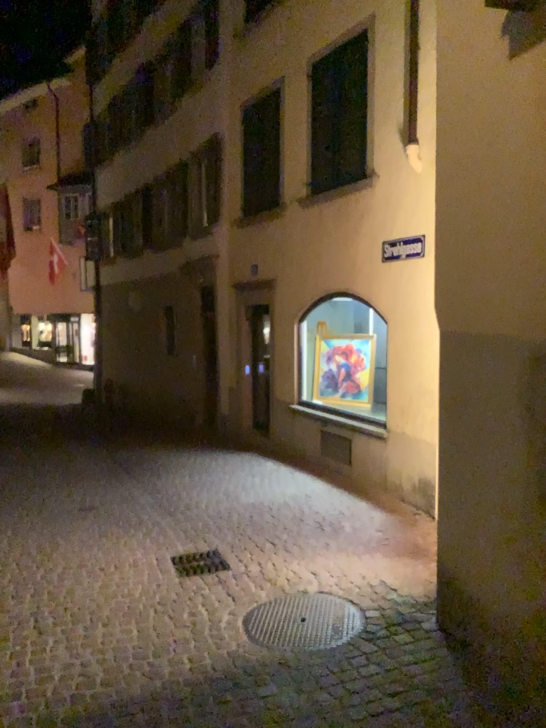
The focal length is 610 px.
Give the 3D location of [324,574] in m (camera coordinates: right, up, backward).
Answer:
(0.37, -1.55, -4.31)

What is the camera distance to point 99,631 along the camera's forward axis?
3506 millimetres

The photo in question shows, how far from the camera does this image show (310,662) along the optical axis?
3.15 meters

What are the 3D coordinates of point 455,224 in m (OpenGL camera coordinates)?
(0.98, 0.70, -3.24)

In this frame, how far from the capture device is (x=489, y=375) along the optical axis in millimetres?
3008

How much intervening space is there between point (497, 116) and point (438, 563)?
2386mm

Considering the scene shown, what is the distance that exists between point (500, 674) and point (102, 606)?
2.37 metres

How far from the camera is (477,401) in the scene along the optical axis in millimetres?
3107

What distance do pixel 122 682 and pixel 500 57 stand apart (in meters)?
3.49

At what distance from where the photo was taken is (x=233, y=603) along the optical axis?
12.8 ft

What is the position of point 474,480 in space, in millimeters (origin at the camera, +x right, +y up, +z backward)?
(1048, -643, -3139)

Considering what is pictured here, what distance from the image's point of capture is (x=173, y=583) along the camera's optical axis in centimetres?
423

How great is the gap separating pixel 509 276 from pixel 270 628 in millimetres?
2357

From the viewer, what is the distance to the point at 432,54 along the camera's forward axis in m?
3.39

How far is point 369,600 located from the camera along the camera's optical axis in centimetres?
386

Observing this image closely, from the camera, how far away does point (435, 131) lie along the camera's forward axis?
131 inches
